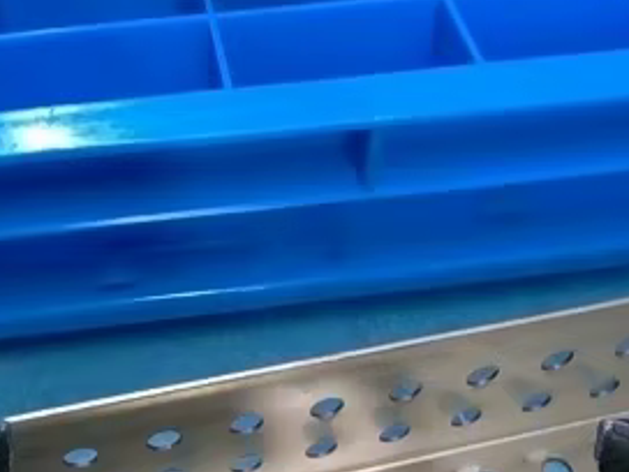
depth of the surface at <169, 82>
(in inches) No need to be exact.
9 in
How far apart, point to point, are the surface at <595, 378> and the surface at <169, 82>? (in inches) No need to be exact.
5 in
How much distance separates the camera from the surface at <179, 315>? (in inches) No need to be exact.
7 in
Would you say the surface at <595, 378> lies more than 10 in from where the camera is? Write 1 for yes and 0 for no.
0
Does the camera see the surface at <255, 401> at a greater distance than the surface at <489, 202>? Write 1 for yes and 0 for no.
0
The surface at <255, 401> to the surface at <89, 301>, how far? (in inches) No need to be exact.
2 in
